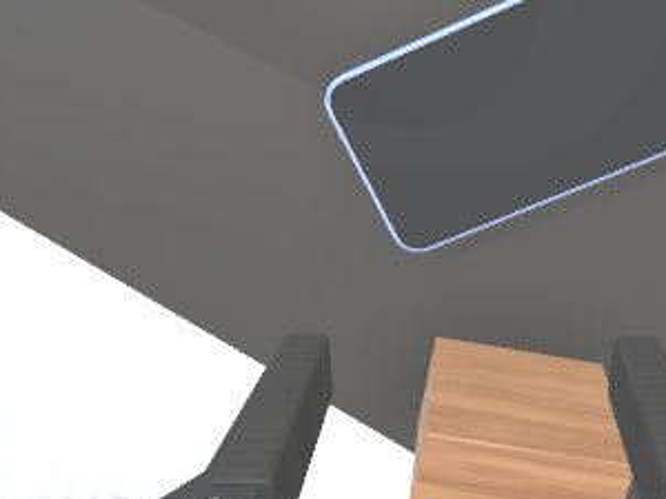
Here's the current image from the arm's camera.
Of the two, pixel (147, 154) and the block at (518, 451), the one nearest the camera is the block at (518, 451).
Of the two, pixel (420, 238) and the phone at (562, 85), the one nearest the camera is the phone at (562, 85).
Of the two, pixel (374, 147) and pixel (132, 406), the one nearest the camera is pixel (374, 147).
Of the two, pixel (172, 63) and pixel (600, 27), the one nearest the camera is pixel (600, 27).
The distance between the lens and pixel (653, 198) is 21.0 centimeters.
